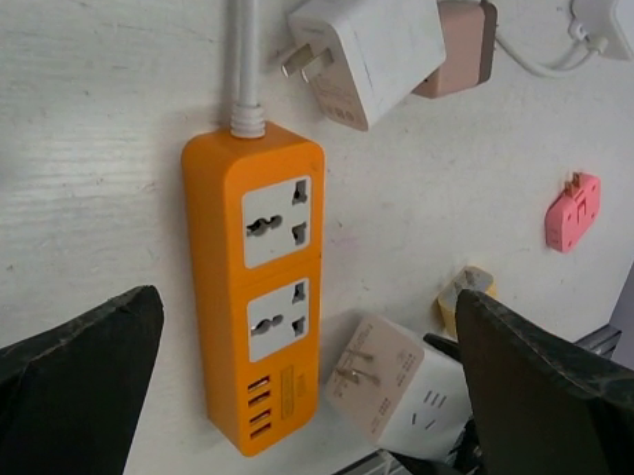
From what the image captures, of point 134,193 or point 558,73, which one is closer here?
point 134,193

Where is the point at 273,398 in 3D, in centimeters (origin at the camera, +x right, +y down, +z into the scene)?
(-2.1, 7.9, 26.3)

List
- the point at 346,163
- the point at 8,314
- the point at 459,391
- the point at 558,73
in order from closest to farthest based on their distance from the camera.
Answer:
the point at 8,314, the point at 346,163, the point at 459,391, the point at 558,73

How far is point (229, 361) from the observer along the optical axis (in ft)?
0.79

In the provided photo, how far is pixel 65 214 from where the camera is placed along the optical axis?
0.637 feet

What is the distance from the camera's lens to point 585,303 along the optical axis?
64.1 cm

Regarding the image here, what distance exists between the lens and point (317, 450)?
36.8 centimetres

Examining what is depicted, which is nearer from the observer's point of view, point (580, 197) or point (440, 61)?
point (440, 61)

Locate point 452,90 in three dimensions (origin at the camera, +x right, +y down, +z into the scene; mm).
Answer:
(69, -74, 271)

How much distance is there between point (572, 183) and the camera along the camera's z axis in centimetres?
47.3

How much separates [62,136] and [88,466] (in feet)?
0.39

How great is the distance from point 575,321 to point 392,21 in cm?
54.2

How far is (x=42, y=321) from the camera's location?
0.20 m

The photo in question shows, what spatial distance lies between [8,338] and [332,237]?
0.16 m

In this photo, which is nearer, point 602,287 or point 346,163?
point 346,163

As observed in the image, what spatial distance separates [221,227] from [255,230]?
1.8 centimetres

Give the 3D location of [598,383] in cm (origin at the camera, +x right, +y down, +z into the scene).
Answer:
(4.3, 2.2, 8.0)

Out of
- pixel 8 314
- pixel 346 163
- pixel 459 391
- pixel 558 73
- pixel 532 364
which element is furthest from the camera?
pixel 558 73

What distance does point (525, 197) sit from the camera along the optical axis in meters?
0.43

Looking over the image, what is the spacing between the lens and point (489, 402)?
0.389ft

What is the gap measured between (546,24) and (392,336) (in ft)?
0.76

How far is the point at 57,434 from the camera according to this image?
3.74 inches

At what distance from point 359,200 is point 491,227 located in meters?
0.16
